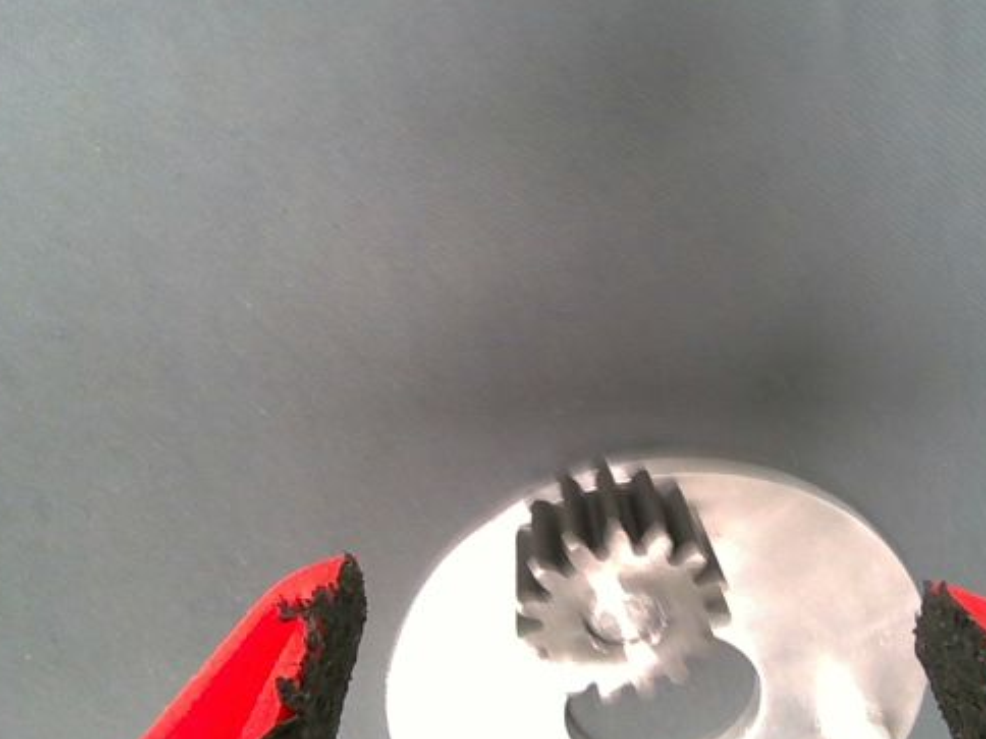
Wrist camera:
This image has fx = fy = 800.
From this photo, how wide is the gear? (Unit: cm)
4
